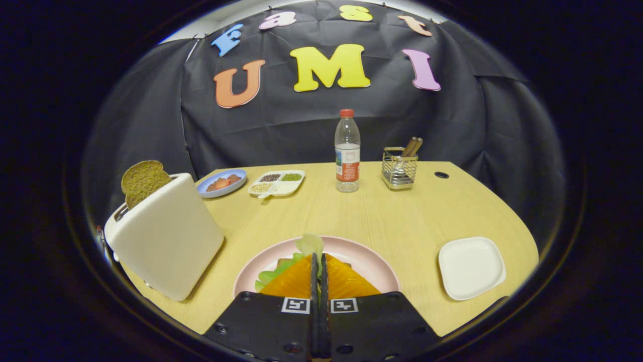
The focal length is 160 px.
nearer to lens (the round pink plate at <369, 261> / the spot at pixel <194, 154>):
round pink plate at <369, 261>
3D distance between the spot at pixel <319, 106> and the round pink plate at <369, 261> (centimetres):
71.8
the spot at pixel <270, 218> depth (from camera) (centimetres):
33.8
